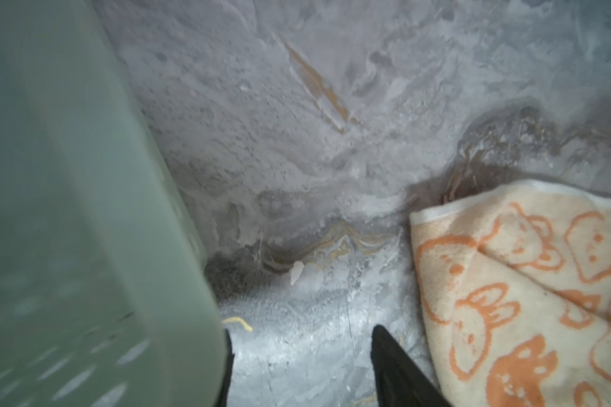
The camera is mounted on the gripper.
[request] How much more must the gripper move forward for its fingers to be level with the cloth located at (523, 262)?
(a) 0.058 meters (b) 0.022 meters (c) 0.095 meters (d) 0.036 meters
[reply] a
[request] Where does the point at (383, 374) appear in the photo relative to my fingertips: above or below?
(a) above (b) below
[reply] b
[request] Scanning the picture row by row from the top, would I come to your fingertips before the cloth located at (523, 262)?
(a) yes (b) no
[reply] b
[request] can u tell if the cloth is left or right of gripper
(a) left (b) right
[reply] b
